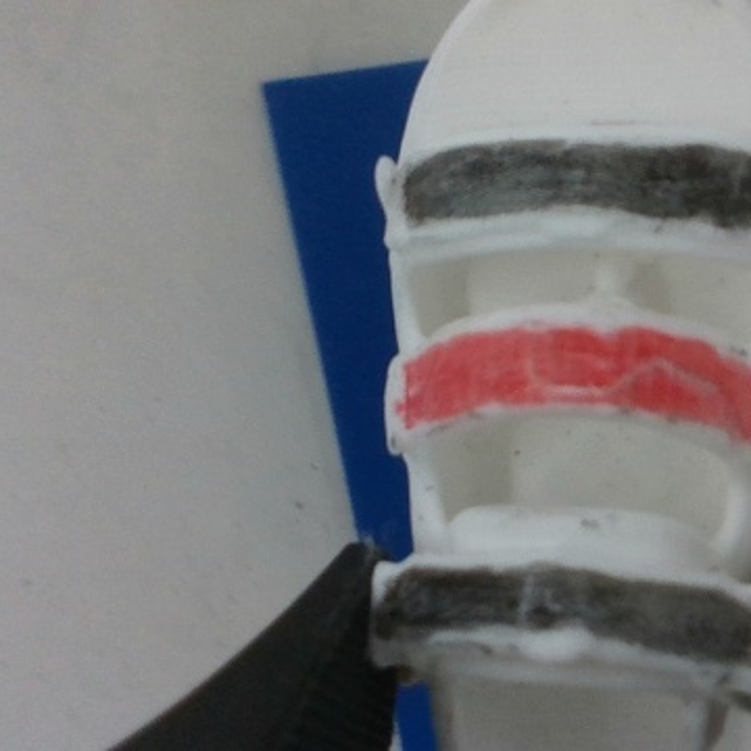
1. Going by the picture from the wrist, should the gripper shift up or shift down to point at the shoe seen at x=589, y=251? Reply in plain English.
For pointing at the shoe seen at x=589, y=251, the required shift in the wrist image is up.
